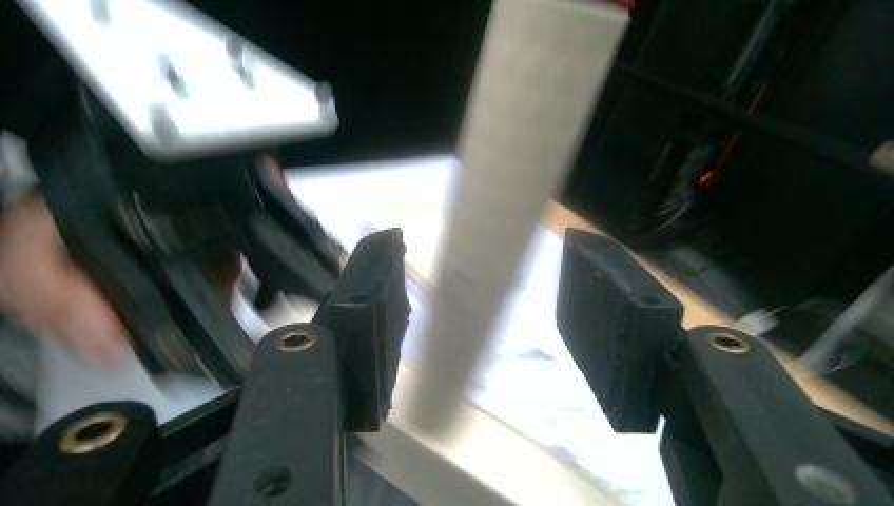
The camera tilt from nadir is 54°.
